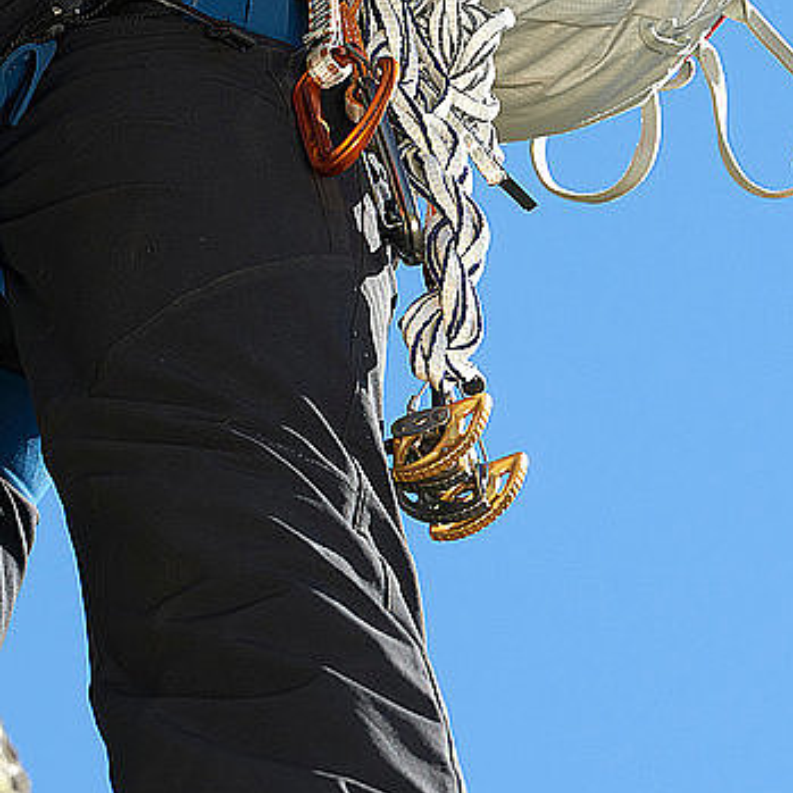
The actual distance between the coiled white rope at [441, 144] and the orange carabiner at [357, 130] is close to 0.2 m.
